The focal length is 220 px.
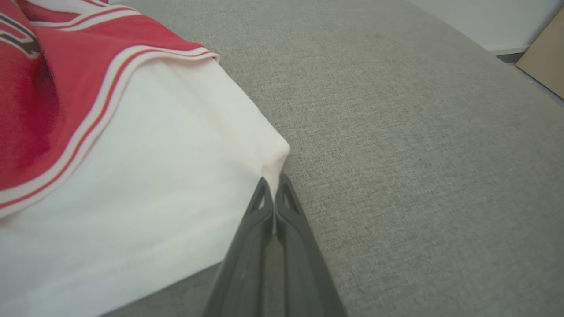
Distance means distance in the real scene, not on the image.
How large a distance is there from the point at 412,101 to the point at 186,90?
0.468 ft

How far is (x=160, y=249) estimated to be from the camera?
92 millimetres

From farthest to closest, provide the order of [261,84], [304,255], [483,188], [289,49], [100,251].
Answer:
1. [289,49]
2. [261,84]
3. [483,188]
4. [100,251]
5. [304,255]

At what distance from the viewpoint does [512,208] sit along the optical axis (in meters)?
0.105

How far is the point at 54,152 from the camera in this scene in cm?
10.2

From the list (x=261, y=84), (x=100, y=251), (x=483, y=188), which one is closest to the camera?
(x=100, y=251)

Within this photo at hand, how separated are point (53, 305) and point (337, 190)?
13.0 centimetres

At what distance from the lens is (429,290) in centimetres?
8.8

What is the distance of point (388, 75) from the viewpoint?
0.152 metres

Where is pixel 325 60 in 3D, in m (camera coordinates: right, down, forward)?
(0.031, -0.086, 0.158)

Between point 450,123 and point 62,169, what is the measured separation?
8.50 inches

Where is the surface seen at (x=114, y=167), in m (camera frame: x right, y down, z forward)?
(-0.083, -0.004, 0.102)

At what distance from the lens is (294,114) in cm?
12.9

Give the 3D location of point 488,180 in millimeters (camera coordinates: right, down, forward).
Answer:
(110, 3, 113)

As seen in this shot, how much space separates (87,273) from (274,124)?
0.364ft

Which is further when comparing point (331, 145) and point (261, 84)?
point (261, 84)

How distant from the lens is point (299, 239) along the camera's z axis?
0.068 metres

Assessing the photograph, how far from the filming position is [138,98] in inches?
4.58

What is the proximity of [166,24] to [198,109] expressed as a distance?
0.134 metres

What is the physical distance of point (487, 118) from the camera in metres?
0.136

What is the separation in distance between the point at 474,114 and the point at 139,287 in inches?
8.30

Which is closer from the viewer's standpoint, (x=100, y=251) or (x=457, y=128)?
(x=100, y=251)

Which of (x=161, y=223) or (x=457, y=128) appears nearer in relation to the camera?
(x=161, y=223)
